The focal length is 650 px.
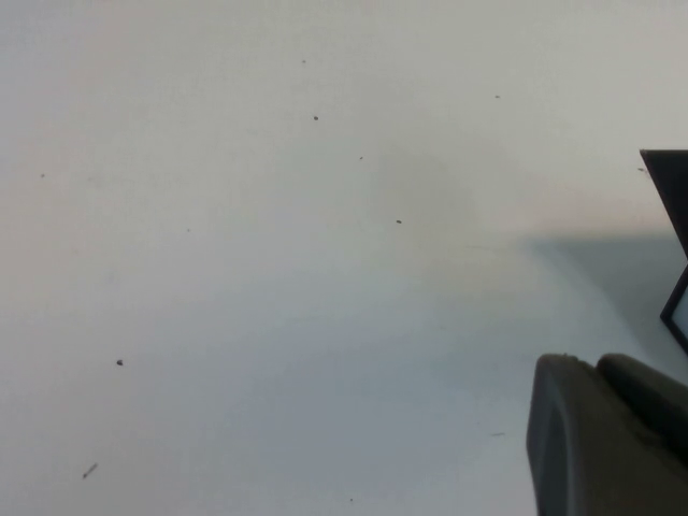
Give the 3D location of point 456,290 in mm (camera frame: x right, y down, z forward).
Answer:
(62, 13, 344)

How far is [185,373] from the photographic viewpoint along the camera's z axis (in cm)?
30.2

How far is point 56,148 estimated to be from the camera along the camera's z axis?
429 mm

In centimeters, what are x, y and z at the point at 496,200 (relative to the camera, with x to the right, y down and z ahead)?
(9.6, -4.1, 40.0)

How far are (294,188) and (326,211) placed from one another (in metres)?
0.030

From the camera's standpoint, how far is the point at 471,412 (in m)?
0.289

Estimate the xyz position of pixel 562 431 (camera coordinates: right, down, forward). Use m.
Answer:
(0.031, 0.023, 0.091)

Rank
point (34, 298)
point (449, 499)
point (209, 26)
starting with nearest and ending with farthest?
1. point (449, 499)
2. point (34, 298)
3. point (209, 26)

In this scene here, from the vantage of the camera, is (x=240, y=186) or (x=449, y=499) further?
(x=240, y=186)

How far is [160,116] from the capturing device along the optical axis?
46.1cm

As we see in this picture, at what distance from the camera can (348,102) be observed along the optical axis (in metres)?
0.481

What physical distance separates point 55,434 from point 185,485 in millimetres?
63

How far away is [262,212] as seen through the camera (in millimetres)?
389

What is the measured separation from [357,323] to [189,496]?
0.115 metres

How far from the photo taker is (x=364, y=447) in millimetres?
275

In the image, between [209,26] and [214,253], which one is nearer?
[214,253]

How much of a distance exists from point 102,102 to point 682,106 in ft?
1.392

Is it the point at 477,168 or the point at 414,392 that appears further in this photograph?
the point at 477,168

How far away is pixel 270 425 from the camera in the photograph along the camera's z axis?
283 millimetres

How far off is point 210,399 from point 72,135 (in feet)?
0.793

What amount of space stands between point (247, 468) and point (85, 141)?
0.271m

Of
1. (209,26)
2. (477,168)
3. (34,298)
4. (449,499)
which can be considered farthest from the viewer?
(209,26)

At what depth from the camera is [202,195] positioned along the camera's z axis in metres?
0.400
